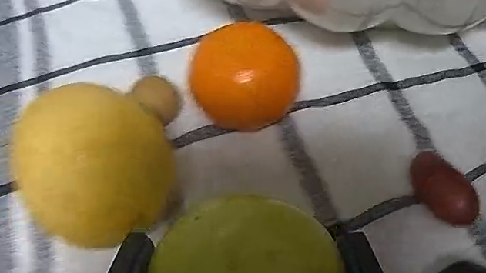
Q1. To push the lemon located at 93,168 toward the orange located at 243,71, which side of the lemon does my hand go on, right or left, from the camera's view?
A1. left

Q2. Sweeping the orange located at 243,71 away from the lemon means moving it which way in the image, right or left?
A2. right

